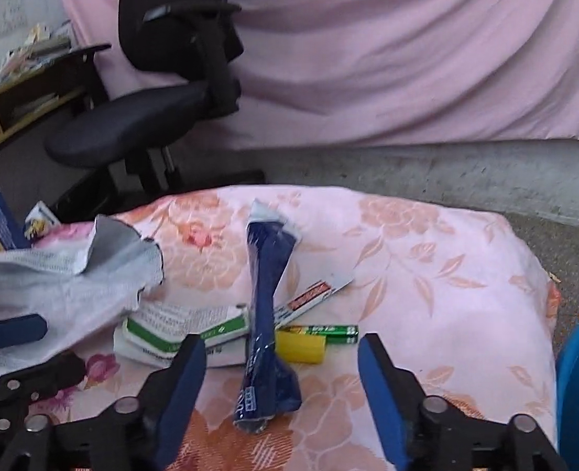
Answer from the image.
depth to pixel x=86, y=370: 13.4 cm
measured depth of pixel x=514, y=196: 89.5 cm
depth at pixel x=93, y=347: 14.8 cm
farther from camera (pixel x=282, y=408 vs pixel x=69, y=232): pixel x=69, y=232
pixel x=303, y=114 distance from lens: 88.5 cm
